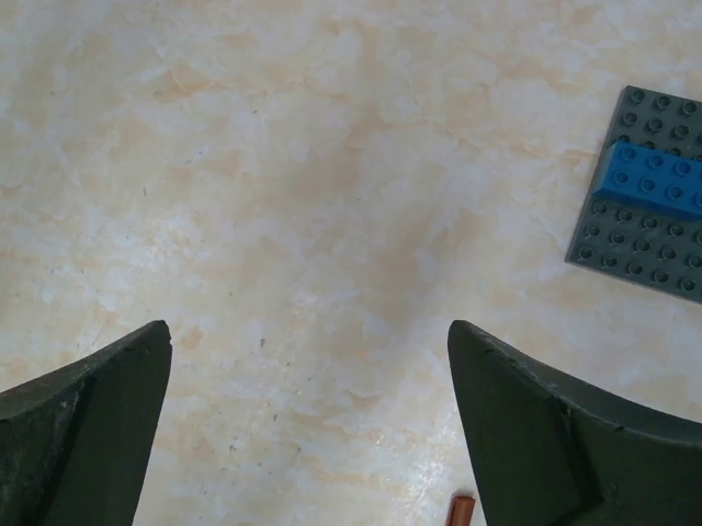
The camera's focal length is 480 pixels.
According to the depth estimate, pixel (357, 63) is 0.37 metres from the camera.
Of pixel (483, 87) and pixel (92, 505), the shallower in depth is pixel (92, 505).
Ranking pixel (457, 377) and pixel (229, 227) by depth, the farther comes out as pixel (229, 227).
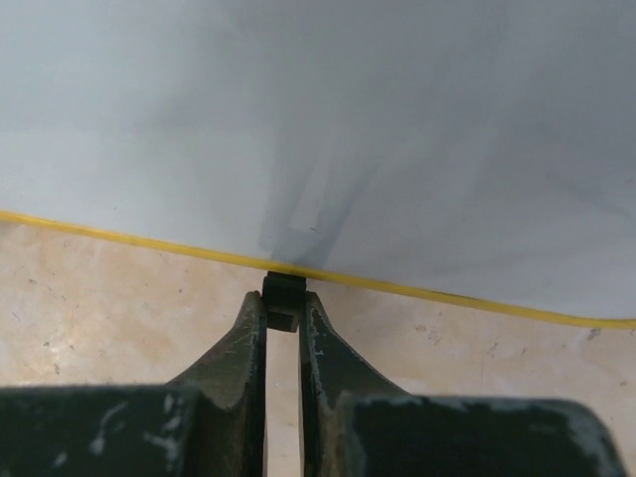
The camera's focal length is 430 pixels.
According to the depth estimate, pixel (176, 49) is 0.14 metres from the camera.
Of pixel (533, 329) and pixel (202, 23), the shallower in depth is pixel (202, 23).
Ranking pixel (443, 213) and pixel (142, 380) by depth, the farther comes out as pixel (142, 380).
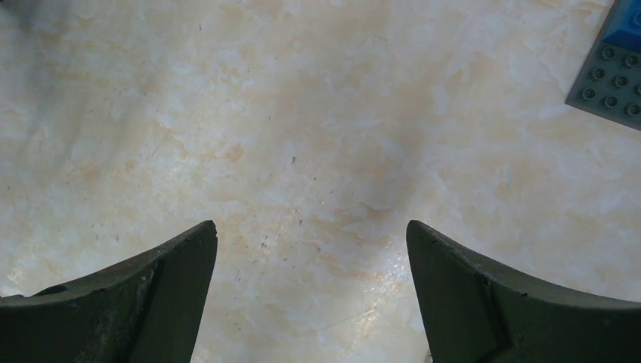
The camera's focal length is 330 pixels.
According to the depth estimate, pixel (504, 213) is 0.26 metres from the camera.
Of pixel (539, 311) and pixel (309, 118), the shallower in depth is pixel (539, 311).
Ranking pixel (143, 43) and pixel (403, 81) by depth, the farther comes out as pixel (143, 43).
